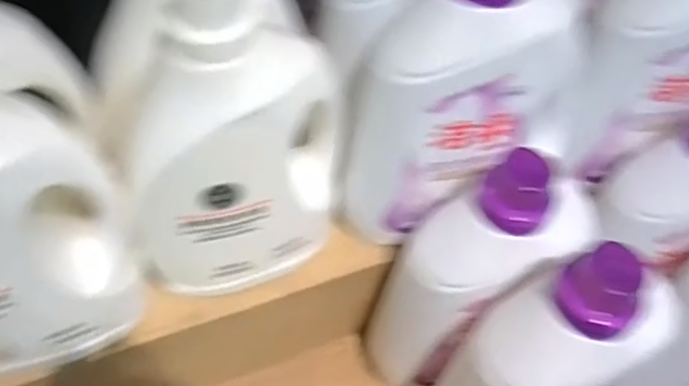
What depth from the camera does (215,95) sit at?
17.93 inches

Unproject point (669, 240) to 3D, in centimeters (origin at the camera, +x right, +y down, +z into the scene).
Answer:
(32.5, 4.7, 61.5)

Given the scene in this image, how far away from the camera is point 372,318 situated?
2.325 feet

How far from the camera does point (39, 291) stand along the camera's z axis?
1.610 ft

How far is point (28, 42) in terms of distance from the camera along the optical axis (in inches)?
19.22

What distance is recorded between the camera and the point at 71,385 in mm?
585

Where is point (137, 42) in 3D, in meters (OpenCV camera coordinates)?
(-0.160, -0.117, 0.485)

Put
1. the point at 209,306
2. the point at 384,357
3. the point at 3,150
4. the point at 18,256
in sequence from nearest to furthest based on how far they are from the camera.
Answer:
the point at 3,150
the point at 18,256
the point at 209,306
the point at 384,357

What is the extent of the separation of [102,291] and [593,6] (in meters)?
0.529

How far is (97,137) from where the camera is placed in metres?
0.546

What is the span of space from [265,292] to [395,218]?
0.488 feet

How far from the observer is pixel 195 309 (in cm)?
59.8

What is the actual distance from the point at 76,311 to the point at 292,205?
203 mm

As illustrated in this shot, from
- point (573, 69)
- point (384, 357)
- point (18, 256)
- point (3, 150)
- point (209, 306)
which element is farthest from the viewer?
point (384, 357)

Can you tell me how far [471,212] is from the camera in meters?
0.545

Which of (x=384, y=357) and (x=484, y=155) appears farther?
(x=384, y=357)

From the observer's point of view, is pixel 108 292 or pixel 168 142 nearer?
pixel 168 142

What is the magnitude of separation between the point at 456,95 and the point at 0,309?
38.7 centimetres

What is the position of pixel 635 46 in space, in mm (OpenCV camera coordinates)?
(283, -142, 598)

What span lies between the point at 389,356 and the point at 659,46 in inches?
16.88

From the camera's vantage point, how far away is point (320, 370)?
0.714 meters

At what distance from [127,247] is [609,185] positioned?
0.486 metres
